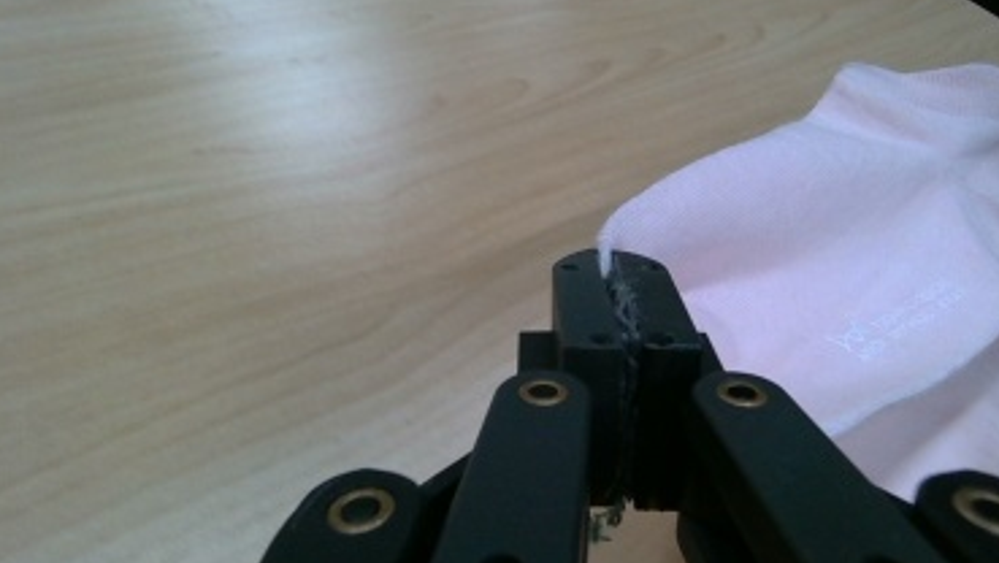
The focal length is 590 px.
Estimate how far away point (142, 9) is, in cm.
25.5
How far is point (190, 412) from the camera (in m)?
0.154
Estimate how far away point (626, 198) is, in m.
0.236
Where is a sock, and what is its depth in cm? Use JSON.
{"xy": [859, 239], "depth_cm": 14.3}
